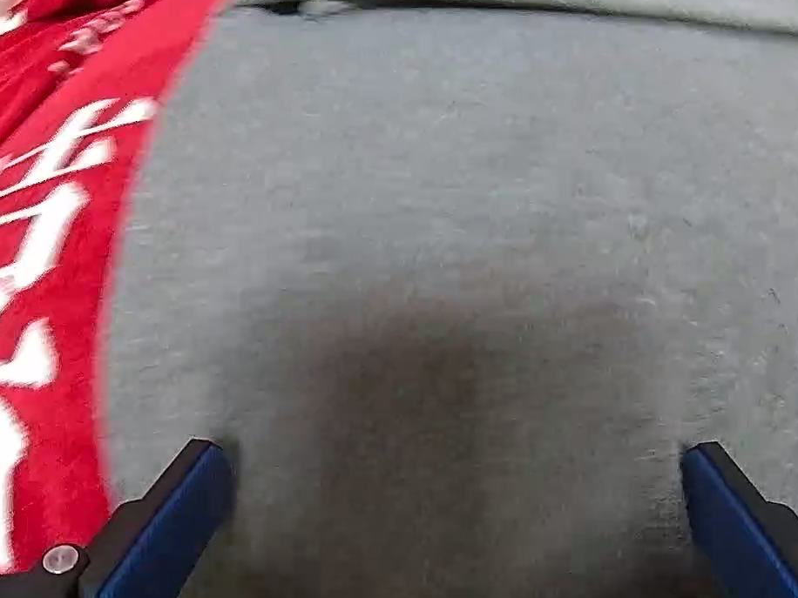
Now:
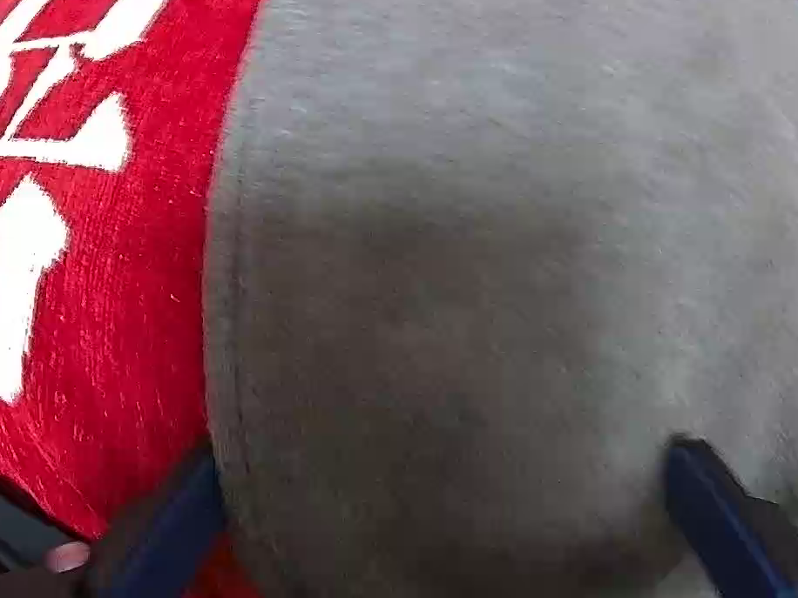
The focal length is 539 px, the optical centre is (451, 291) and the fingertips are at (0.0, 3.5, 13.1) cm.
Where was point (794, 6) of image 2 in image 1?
[642, 40]
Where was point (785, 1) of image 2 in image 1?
[631, 38]
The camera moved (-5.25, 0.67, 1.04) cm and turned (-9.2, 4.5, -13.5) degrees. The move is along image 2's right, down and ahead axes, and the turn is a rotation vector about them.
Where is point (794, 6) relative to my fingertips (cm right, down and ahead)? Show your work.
In image 1: (642, 40)
Lens distortion: too large to triangulate
Depth by eye ≈ 16.0 cm
Right of the camera ≈ 13.7 cm
Down from the camera ≈ -11.4 cm
Offset = (right, down, depth) - fingertips = (13.7, -11.4, 16.0) - (0.0, 3.5, 13.1) = (13.7, -14.9, 2.9) cm
Between the fingers? no
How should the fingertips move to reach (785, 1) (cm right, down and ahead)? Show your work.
In image 1: (631, 38)
Lens distortion: too large to triangulate
Depth by eye ≈ 16.1 cm
Right of the camera ≈ 13.3 cm
Down from the camera ≈ -11.6 cm
Offset = (right, down, depth) - fingertips = (13.3, -11.6, 16.1) - (0.0, 3.5, 13.1) = (13.3, -15.1, 3.0) cm
Between the fingers? no
